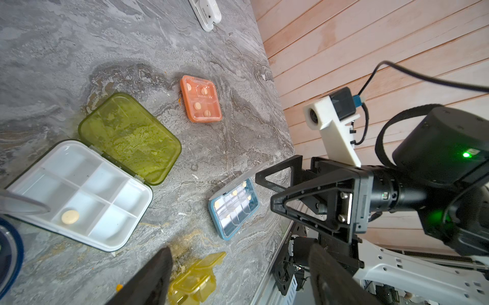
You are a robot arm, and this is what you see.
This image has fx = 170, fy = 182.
Query: What is the distance between the camera and the orange pillbox? No need to be exact. Spell it out.
Result: two hundred seventy-six millimetres
Query: Check: the orange pillbox lies to the left of the end effector?
Result: yes
Query: What is the vertical displacement of the orange pillbox from the gripper axis in the gripper's own frame? No need to be exact. Spell it out.
Result: up forty-nine millimetres
